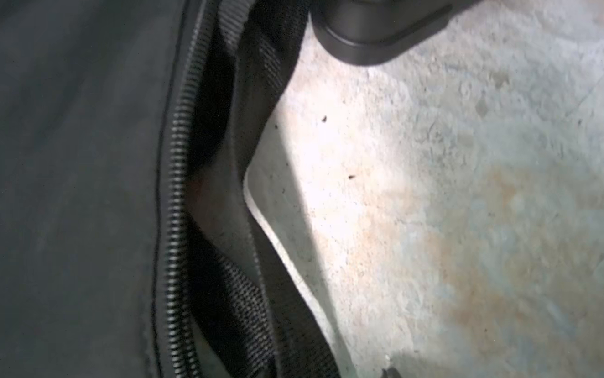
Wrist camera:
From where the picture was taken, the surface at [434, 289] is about 10 centimeters away.
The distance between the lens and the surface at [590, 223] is 10 centimeters.
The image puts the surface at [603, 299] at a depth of 9 centimeters.
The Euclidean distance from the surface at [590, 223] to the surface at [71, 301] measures 17 centimeters.
